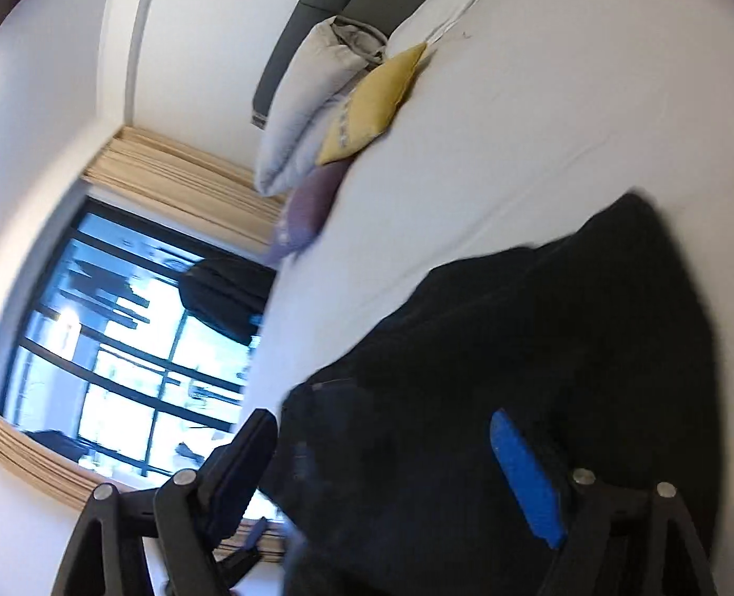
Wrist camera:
In this photo, of the surface at (131, 184) and the surface at (340, 80), the more distant one is the surface at (131, 184).
The estimated distance from the surface at (340, 80) to the surface at (327, 276) is one hundred three centimetres.
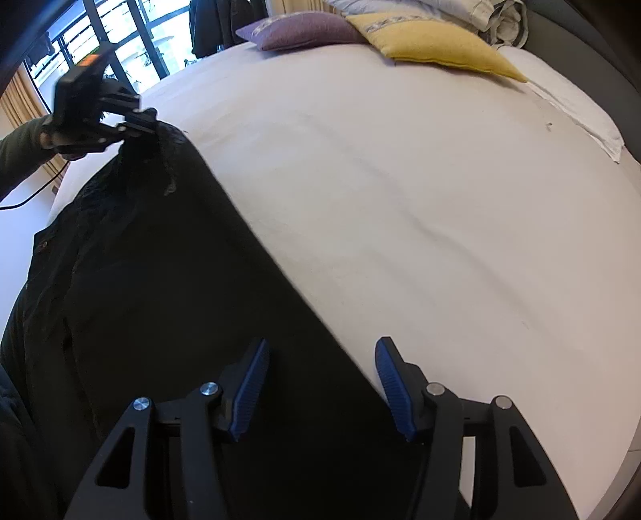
In this photo, of the surface at (154, 438) and the surface at (404, 324), the more distant one is the surface at (404, 324).
The estimated distance from the surface at (309, 421) to the surface at (256, 445) is four centimetres.
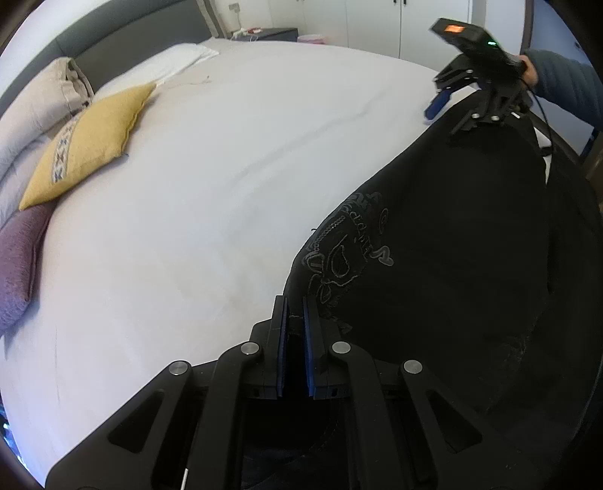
In this photo, of the surface at (398, 370) and the surface at (322, 110), the more distant one is the surface at (322, 110).
The estimated distance from the surface at (341, 125) to the surface at (322, 110) is six centimetres.
